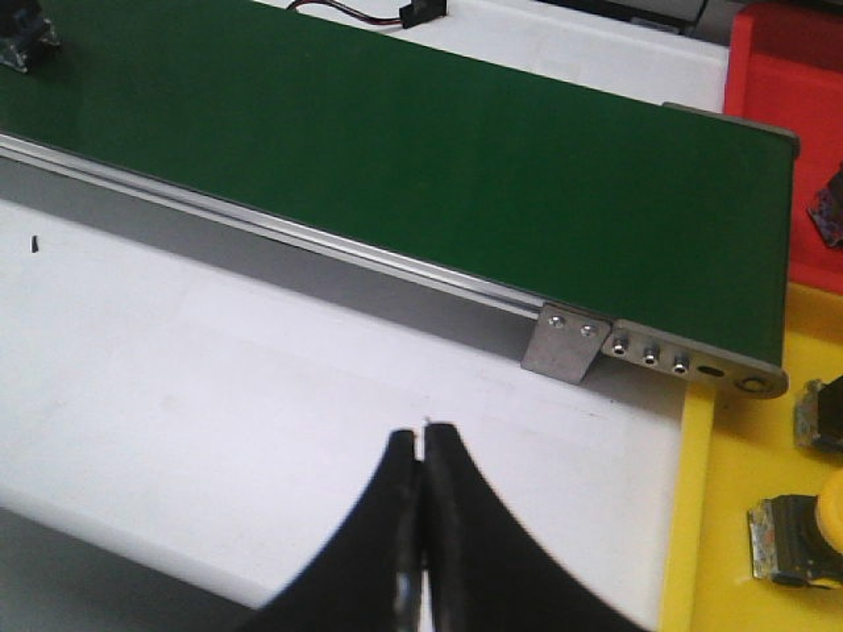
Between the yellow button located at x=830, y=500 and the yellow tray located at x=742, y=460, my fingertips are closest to the yellow button.
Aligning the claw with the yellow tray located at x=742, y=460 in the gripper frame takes 16.5 cm right and 12.7 cm down.
